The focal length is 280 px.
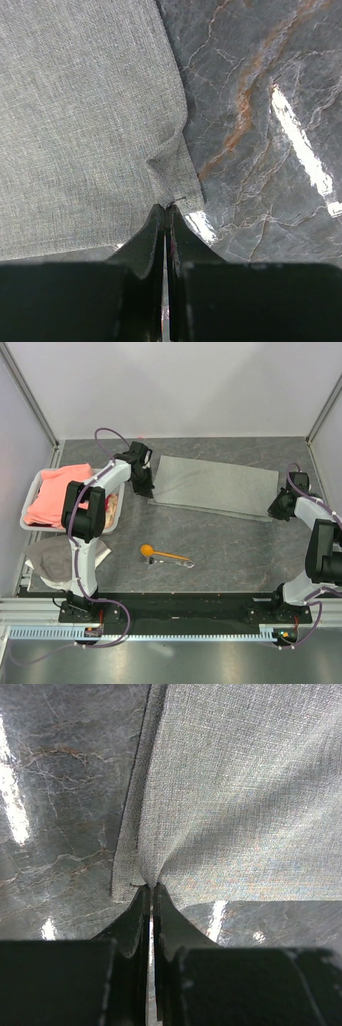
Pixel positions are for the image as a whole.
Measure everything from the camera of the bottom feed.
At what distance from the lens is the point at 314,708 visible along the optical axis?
0.143 meters

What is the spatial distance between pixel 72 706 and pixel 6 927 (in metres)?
0.124

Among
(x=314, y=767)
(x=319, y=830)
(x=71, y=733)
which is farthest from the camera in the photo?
(x=319, y=830)

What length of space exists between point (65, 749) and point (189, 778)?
0.199 feet

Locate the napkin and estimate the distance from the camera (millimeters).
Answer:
(259,791), 160 millimeters

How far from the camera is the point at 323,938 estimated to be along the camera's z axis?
11.08 inches

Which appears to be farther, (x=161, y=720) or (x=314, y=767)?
(x=314, y=767)

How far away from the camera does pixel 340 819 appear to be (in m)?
0.189

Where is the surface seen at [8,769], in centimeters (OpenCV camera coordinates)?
(-6.9, -3.6, 11.3)

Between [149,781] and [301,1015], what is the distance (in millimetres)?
119

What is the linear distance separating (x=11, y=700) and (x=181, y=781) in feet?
0.260

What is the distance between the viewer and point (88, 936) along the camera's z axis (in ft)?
0.589

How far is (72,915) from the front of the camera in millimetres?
166

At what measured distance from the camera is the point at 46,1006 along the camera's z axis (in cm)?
2.9

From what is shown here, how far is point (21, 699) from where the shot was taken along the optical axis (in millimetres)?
102

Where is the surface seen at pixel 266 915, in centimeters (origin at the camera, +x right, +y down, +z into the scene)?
(7.8, 5.0, 23.1)

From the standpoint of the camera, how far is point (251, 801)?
0.162 meters
